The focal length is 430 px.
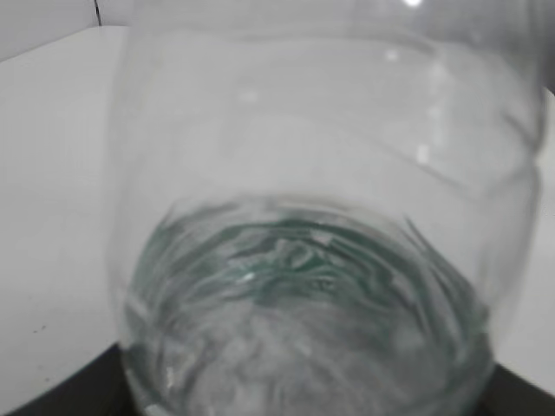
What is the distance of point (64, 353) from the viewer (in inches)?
6.52

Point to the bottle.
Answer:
(321, 259)

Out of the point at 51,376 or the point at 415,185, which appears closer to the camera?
the point at 51,376

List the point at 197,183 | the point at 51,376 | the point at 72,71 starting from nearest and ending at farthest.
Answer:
the point at 51,376, the point at 197,183, the point at 72,71

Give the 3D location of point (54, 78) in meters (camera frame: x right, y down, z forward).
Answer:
(-0.225, -0.116, 0.434)

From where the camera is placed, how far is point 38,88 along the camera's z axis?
409 mm

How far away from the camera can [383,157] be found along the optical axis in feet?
1.039

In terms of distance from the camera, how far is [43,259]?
21.0 cm

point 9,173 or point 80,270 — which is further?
point 9,173

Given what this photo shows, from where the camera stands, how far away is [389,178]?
0.962 feet

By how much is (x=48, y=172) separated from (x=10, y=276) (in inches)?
3.90

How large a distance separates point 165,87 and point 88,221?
190mm

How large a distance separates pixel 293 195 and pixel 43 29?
442 mm

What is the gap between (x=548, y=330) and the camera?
0.178m

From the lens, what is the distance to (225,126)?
34.3 cm

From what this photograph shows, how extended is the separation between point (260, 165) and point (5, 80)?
301mm

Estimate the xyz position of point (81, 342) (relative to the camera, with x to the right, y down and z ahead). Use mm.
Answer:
(-77, 59, 170)

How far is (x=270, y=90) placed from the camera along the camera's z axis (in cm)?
39.2
